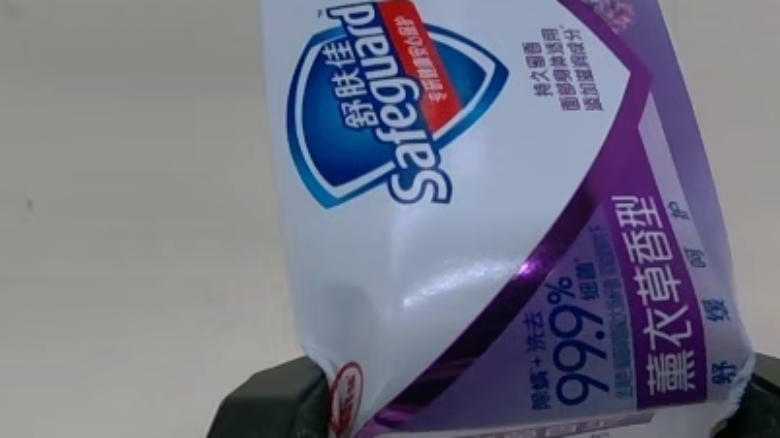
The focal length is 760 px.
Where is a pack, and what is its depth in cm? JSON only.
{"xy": [507, 245], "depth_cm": 8.1}
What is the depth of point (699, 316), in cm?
7.8
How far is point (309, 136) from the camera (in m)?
0.095
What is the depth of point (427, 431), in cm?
7.9
